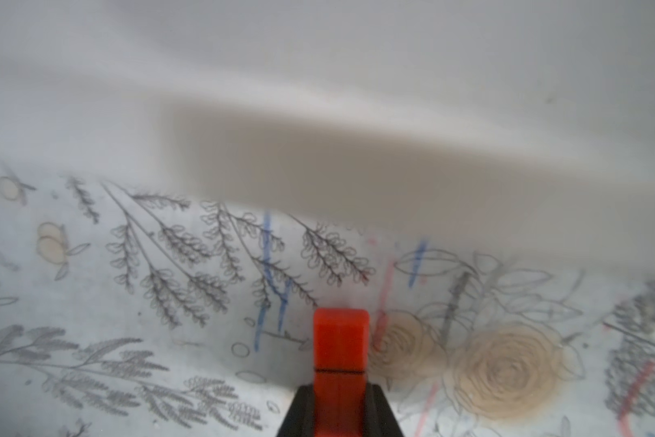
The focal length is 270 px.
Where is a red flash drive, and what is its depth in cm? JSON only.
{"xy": [340, 326], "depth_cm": 8.0}
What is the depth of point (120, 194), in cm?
8.5
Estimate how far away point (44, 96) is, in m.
0.078
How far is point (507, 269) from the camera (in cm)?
8.7
